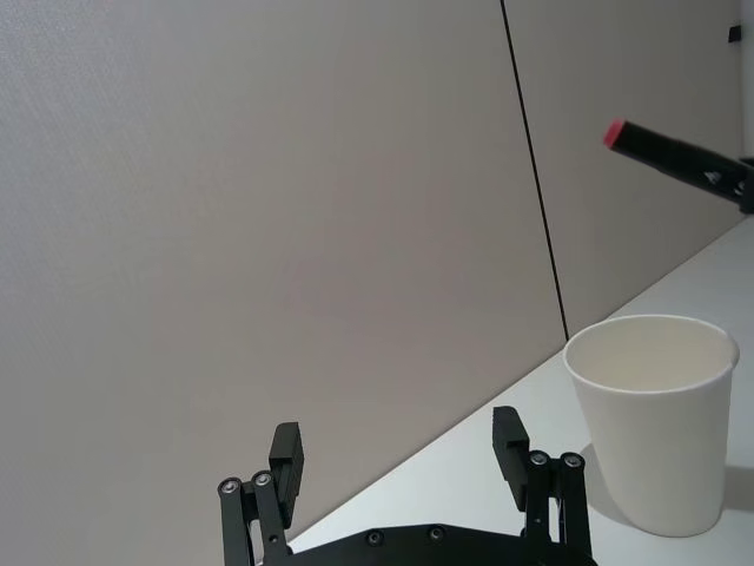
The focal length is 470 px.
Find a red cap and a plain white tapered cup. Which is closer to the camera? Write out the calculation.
Red cap: pixel (616, 126), depth ≈ 21.6 cm
Plain white tapered cup: pixel (653, 374), depth ≈ 30.7 cm
Compare the depths: 21.6 < 30.7
Closer: red cap
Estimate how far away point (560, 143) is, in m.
0.48
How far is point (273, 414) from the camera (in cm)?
34.9
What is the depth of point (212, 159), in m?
0.31
